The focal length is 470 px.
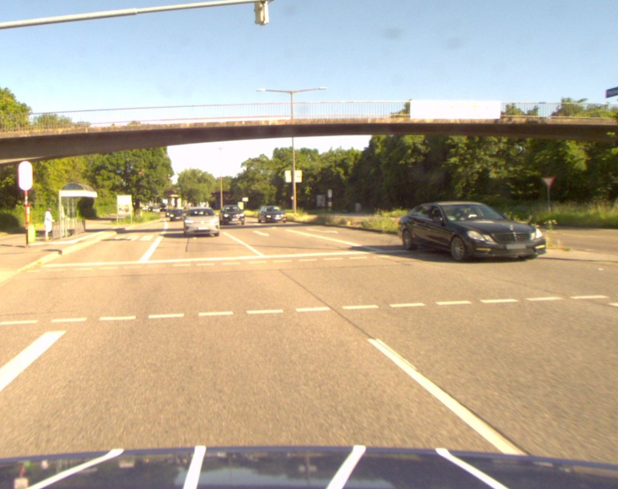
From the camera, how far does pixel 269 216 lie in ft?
133

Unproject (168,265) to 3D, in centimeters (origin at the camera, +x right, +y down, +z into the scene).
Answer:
(-414, 64, 1320)

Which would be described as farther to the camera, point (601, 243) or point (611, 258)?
point (601, 243)

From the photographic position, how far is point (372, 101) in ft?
86.0

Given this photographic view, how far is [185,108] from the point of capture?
23565 millimetres

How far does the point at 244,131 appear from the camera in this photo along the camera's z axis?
25.7 m

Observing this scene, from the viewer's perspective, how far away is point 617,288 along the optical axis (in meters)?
9.63

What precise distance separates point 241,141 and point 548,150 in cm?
2714

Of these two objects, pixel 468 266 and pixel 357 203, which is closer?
pixel 468 266

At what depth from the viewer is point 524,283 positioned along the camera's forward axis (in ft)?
33.8

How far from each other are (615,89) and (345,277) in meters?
7.65

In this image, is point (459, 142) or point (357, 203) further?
point (357, 203)

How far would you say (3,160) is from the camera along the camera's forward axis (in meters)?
22.1

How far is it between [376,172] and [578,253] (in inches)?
2314

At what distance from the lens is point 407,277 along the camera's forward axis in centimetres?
1094

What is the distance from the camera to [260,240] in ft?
70.6

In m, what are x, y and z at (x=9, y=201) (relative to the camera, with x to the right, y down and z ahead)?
(-23.98, -3.29, 33.28)

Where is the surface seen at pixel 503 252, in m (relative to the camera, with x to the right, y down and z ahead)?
(4.45, 0.13, 12.87)

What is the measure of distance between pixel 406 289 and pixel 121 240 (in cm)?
1785

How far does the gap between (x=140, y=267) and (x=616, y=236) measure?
57.7 ft

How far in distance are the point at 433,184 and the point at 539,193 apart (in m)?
9.81

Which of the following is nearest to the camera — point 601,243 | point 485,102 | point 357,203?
point 601,243

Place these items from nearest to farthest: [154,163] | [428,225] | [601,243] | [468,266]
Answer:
[468,266]
[428,225]
[601,243]
[154,163]
